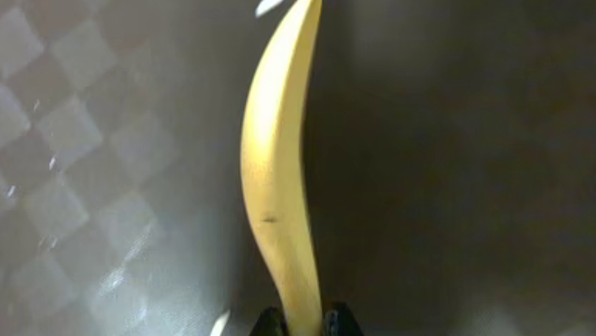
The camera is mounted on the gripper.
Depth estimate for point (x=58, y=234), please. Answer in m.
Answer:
0.111 meters or so.
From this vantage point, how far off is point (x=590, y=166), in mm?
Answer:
102 millimeters, roughly.
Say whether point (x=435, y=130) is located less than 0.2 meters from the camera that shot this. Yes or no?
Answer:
yes
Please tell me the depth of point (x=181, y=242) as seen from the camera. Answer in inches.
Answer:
4.3 inches from the camera.
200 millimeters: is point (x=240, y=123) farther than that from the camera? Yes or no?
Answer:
no
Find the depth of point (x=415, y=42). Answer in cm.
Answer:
Maybe 10.4 centimeters.
